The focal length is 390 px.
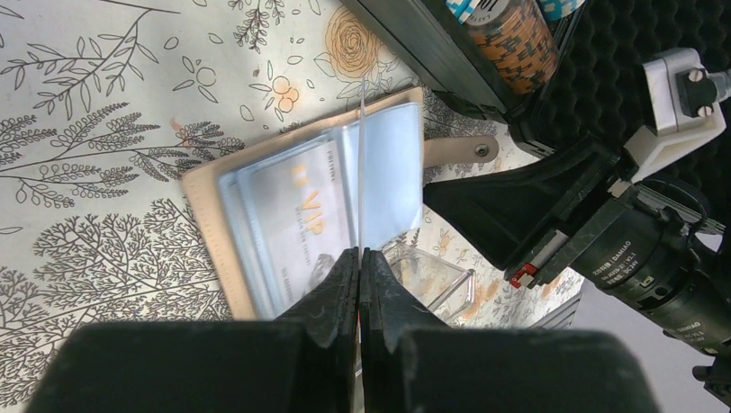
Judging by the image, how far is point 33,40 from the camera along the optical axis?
12.5cm

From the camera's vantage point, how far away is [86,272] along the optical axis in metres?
0.157

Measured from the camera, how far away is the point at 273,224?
0.679 ft

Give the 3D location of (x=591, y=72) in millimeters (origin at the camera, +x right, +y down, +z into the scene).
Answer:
(172, -102, 291)

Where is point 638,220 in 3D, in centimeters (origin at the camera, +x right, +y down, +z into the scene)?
(16.2, 0.9, 22.5)

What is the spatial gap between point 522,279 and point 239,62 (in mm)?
207

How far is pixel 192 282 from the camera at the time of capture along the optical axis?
190 millimetres

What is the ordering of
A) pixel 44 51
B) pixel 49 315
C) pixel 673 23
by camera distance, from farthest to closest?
1. pixel 673 23
2. pixel 49 315
3. pixel 44 51

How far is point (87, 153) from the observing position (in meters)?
0.144

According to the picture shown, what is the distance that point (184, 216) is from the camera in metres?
0.177

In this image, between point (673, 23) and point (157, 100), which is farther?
point (673, 23)

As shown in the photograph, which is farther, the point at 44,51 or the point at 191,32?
the point at 191,32

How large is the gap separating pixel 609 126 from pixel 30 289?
14.34 inches

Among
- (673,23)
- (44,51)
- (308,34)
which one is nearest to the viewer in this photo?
(44,51)

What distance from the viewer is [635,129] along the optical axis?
0.983 ft

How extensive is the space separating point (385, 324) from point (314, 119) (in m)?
0.155

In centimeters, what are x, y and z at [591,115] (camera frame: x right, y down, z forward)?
(17.5, -7.0, 29.6)

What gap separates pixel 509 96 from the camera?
0.244 metres

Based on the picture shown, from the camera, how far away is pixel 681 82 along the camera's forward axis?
19.3cm

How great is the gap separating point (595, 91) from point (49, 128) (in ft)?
1.094

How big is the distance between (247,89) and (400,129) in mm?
100

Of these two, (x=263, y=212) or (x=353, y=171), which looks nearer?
(x=263, y=212)

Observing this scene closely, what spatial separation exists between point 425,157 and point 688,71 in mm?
154
